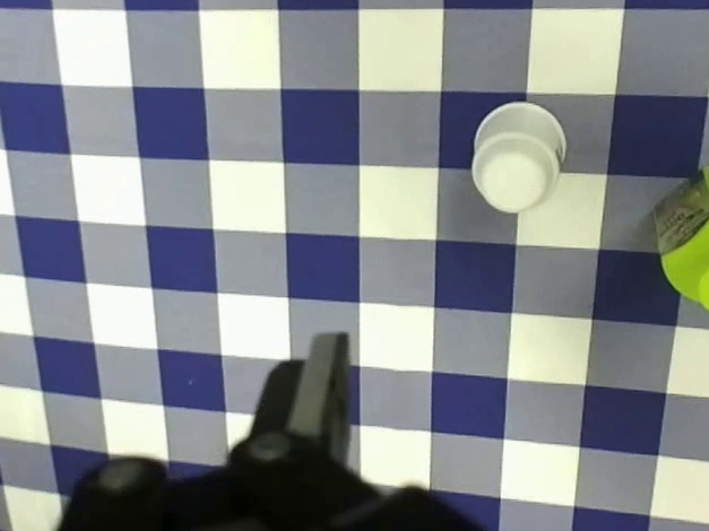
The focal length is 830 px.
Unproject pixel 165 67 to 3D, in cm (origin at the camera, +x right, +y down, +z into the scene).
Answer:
(-10.4, -11.0, 46.9)

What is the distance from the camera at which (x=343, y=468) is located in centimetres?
11.4

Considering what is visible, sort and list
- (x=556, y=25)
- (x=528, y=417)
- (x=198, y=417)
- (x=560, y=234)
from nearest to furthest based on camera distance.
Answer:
(x=556, y=25) → (x=560, y=234) → (x=528, y=417) → (x=198, y=417)

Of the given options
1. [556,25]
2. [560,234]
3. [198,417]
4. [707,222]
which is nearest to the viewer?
[707,222]

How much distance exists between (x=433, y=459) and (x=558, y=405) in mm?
86

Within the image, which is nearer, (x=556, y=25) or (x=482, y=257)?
(x=556, y=25)

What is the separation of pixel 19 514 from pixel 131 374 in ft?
0.521

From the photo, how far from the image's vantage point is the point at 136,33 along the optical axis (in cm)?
46.7

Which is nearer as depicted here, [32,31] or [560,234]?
[560,234]

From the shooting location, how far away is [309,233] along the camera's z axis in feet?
1.572

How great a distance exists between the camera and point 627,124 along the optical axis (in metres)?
0.411

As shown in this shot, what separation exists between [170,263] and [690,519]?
346 mm

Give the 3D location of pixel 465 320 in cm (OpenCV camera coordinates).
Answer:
(6.4, 3.1, 47.2)

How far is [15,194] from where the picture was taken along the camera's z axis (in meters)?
0.523

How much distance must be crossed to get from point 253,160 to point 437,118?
108 mm

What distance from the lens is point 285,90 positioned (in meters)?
0.454

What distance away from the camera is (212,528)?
0.370 feet

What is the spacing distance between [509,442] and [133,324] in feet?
0.800

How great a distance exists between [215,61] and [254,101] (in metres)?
0.030

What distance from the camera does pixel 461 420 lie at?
19.46 inches

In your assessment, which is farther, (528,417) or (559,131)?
(528,417)

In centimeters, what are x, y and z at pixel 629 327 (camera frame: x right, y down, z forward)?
(15.1, 3.4, 44.7)

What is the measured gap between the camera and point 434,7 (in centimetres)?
41.8
